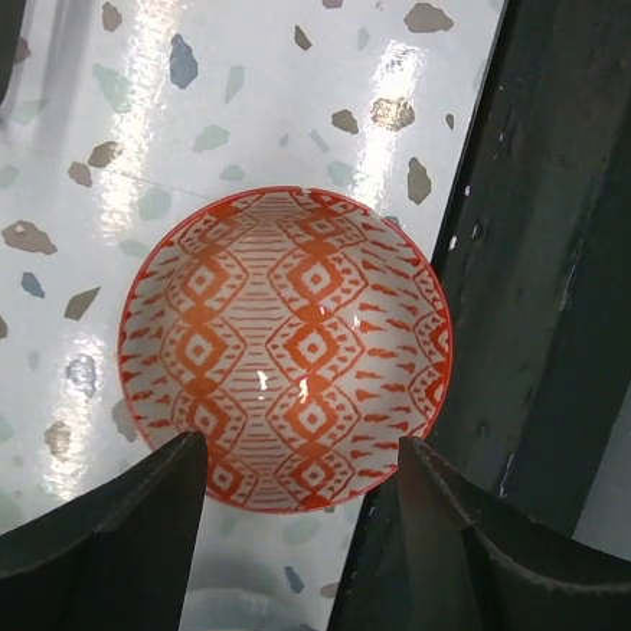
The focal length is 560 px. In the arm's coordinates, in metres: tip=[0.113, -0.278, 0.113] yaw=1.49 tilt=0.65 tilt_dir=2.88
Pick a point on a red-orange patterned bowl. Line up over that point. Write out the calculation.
Red-orange patterned bowl: at (287, 346)
Spot straight below the gripper: (277, 361)
Error right in the picture ≈ 0.004 m
Error up in the picture ≈ 0.006 m
Picture right, in the arm's axes = (cos(yaw), sin(yaw)) = (cos(1.49), sin(1.49)) = (0.081, 0.997)
Picture up, in the arm's axes = (-sin(yaw), cos(yaw)) = (-0.997, 0.081)
Move = error right * picture right + error up * picture up = 0.004 * (0.081, 0.997) + 0.006 * (-0.997, 0.081) = (-0.006, 0.004) m
Goal = tip + move = (0.113, -0.278) + (-0.006, 0.004) = (0.107, -0.274) m
Length of the move = sqrt((-0.006)^2 + 0.004^2) = 0.007 m
Lined up already (within 0.02 m)? 0.007 < 0.02, so yes
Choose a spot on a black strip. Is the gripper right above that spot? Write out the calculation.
Black strip: at (568, 216)
Spot straight below the gripper: (277, 361)
Error right in the picture ≈ 0.134 m
Error up in the picture ≈ 0.064 m
Picture right, in the arm's axes = (cos(yaw), sin(yaw)) = (cos(1.49), sin(1.49)) = (0.081, 0.997)
Picture up, in the arm's axes = (-sin(yaw), cos(yaw)) = (-0.997, 0.081)
Move = error right * picture right + error up * picture up = 0.134 * (0.081, 0.997) + 0.064 * (-0.997, 0.081) = (-0.053, 0.139) m
Goal = tip + move = (0.113, -0.278) + (-0.053, 0.139) = (0.060, -0.139) m
Length of the move = sqrt((-0.053)^2 + 0.139^2) = 0.149 m
Lined up (within 0.02 m)? 0.149 >= 0.02, so no
